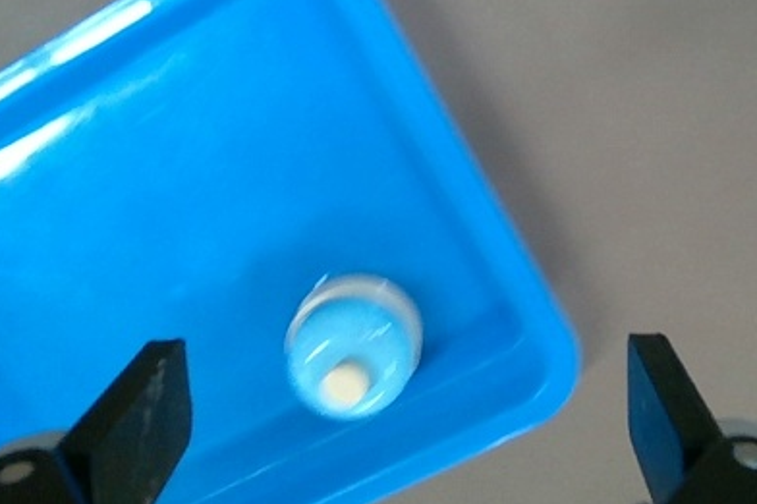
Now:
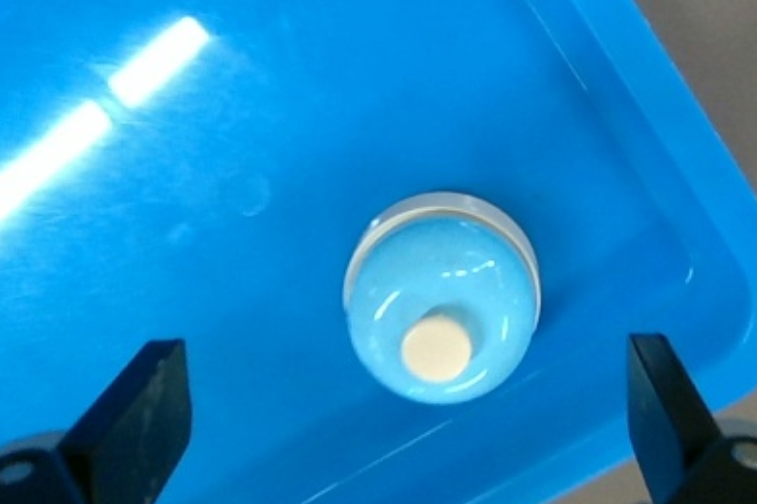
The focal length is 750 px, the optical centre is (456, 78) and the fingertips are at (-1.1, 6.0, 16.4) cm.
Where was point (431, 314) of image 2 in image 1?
[344, 361]
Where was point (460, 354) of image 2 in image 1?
[361, 388]
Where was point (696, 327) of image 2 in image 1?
[510, 382]
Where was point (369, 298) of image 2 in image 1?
[304, 347]
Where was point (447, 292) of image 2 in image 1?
[355, 347]
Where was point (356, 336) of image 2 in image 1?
[291, 373]
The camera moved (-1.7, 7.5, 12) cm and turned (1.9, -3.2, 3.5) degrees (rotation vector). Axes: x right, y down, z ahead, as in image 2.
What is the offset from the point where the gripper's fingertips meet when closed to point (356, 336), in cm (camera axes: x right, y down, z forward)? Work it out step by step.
In image 1: (291, 373)
Lens distortion: small
Without the rotation = (291, 373) rotated by (-1.9, 3.2, -3.5) degrees = (351, 407)
Disparity in y = 407 - 336 = 71 px
Pixels from centre = 407 - 78 = 329 px
Depth = (focal length * move down - pixels from centre * move ahead) / disparity = (750 * 7.5 - 329 * 12) / 71 = (5625 - 3948) / 71 = 1677 / 71 = 23.6 cm
Right of the camera = (x - centre x) * depth / focal length = (356 - 456) * 23.6 / 750 = -3.1 cm
Down from the camera = (y - centre y) * depth / focal length = (336 - 78) * 23.6 / 750 = 8.1 cm
Offset = (right, down, depth) - fingertips = (-3.1, 8.1, 23.6) - (-1.1, 6.0, 16.4) = (-2.0, 2.1, 7.2) cm
Between the fingers? no
